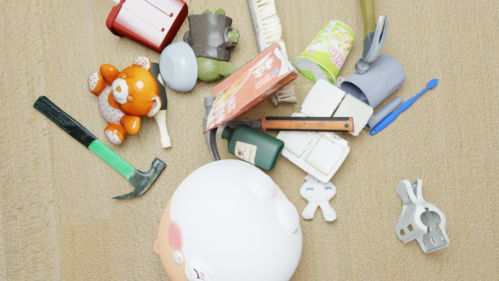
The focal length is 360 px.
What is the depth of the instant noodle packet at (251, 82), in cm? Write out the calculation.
Endpoints: (204, 131), (294, 67)
True span ≈ 18.8 cm
Apparent span = √((294 − 204)² + (131 − 67)²) = 110 px
Depth = focal length × true span / apparent span = 360 × 18.8 / 110 = 61.5 cm
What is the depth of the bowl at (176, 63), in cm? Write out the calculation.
Endpoints: (178, 41), (178, 91)
True span ≈ 10.5 cm
Apparent span = 91 − 41 = 50 px
Depth = focal length × true span / apparent span = 360 × 10.5 / 50 = 75.6 cm
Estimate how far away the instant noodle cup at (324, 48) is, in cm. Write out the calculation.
Endpoints: (339, 21), (311, 80)
True span ≈ 13.7 cm
Apparent span = √((339 − 311)² + (80 − 21)²) = 65 px
Depth = focal length × true span / apparent span = 360 × 13.7 / 65 = 75.9 cm
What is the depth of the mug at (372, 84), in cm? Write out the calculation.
Endpoints: (355, 97), (398, 61)
True span ≈ 11.7 cm
Apparent span = √((398 − 355)² + (97 − 61)²) = 56 px
Depth = focal length × true span / apparent span = 360 × 11.7 / 56 = 75.2 cm
